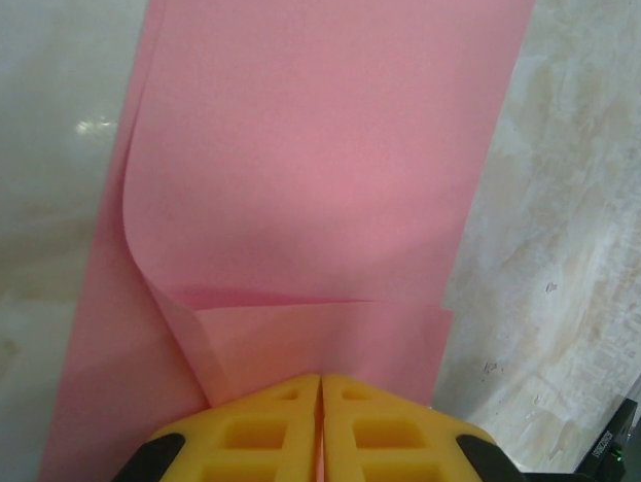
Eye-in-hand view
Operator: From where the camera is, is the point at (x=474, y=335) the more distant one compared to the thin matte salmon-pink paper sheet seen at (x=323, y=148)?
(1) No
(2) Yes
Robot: (2)
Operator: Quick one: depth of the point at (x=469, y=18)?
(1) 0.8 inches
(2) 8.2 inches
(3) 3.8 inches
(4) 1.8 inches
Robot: (3)
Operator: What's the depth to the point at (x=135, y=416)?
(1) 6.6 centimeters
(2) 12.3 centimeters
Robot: (1)
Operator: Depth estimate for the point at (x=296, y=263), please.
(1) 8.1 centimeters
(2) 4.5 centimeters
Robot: (1)
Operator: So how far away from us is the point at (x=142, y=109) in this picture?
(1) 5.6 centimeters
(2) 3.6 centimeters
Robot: (1)
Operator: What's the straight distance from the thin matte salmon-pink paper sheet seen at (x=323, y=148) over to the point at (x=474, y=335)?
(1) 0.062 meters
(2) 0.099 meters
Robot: (2)
